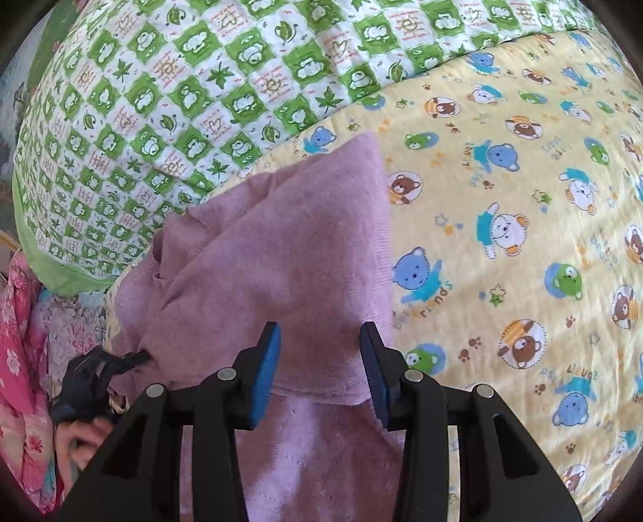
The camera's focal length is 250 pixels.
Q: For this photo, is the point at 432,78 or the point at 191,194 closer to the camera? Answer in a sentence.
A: Looking at the point at 432,78 and the point at 191,194, what sits nearer the lens is the point at 432,78.
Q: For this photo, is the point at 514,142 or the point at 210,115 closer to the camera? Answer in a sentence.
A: Looking at the point at 514,142 and the point at 210,115, what sits nearer the lens is the point at 514,142.
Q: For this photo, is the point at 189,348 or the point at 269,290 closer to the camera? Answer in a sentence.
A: Looking at the point at 189,348 and the point at 269,290, what sits nearer the lens is the point at 269,290.
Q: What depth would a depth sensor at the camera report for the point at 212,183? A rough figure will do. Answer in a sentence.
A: The camera's distance to the point at 212,183 comes out to 12 inches.
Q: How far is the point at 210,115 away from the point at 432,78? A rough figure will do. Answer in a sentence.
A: Measured point to point, the point at 210,115 and the point at 432,78 are 9 inches apart.
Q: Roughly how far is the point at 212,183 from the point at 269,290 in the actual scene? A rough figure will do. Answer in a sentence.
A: The distance from the point at 212,183 to the point at 269,290 is 8 inches.
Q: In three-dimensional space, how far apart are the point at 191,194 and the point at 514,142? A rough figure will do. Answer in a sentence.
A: The direct distance between the point at 191,194 and the point at 514,142 works out to 15 inches.
